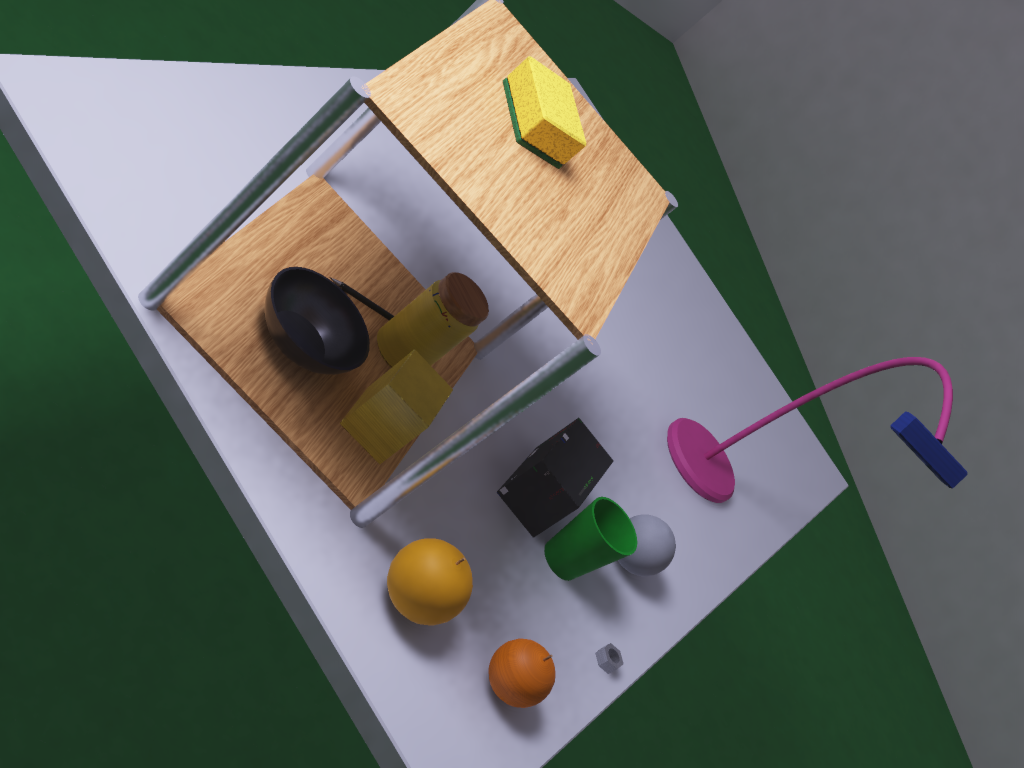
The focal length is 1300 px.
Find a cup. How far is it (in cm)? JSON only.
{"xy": [587, 542], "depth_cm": 134.3}
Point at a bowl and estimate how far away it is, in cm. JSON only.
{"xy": [315, 322], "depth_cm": 129.6}
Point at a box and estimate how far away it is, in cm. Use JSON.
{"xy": [555, 478], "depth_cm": 135.0}
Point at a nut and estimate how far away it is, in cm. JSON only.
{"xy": [609, 658], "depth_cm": 134.5}
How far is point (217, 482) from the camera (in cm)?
113.1
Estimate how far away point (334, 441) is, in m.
1.23
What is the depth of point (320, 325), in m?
1.30
